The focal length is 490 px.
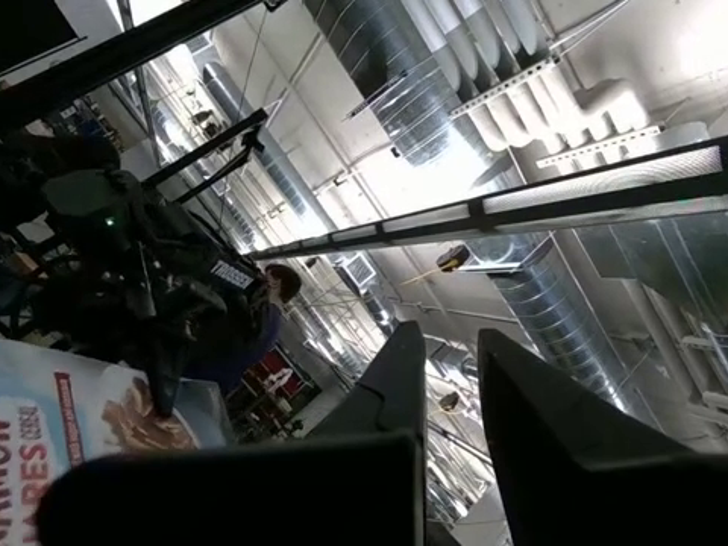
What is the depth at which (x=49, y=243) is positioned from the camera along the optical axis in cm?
222.8

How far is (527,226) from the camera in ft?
6.282

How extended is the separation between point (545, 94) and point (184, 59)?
12.554ft

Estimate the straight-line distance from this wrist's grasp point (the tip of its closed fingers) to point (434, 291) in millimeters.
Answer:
4510

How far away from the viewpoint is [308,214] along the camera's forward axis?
4.927 meters

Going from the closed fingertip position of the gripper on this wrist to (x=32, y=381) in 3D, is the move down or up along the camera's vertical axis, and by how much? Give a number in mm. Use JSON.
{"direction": "down", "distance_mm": 55}

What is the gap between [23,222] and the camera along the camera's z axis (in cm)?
207.2

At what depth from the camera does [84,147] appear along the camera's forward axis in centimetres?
243.9

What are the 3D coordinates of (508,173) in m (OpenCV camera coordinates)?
(0.775, -0.530, 2.572)

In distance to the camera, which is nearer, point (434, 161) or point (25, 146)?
point (25, 146)

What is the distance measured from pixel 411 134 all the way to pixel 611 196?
4.859 ft

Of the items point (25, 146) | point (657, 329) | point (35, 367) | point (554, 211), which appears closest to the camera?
point (35, 367)

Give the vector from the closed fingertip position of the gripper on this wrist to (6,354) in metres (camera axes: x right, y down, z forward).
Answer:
(-0.255, 0.036, 0.238)

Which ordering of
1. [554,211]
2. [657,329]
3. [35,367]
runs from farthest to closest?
[657,329]
[554,211]
[35,367]

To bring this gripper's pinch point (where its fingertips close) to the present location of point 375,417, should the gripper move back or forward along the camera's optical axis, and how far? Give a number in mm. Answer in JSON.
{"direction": "back", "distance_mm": 42}

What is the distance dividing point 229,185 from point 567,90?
12.920 feet

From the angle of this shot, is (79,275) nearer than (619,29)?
Yes

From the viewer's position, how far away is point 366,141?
363.3 cm

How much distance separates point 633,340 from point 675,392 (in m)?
0.401

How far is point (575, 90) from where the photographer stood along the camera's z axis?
6.956 feet

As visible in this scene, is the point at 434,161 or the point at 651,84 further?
the point at 434,161

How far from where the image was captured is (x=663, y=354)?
2548 mm

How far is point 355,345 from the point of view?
5.221m

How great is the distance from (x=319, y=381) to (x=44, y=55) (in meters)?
3.435

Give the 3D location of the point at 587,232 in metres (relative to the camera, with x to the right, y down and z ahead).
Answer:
(0.965, -0.173, 2.047)

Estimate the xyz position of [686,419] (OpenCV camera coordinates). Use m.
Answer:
(1.967, 0.896, 2.838)

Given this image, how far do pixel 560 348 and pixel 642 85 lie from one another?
1.546 meters
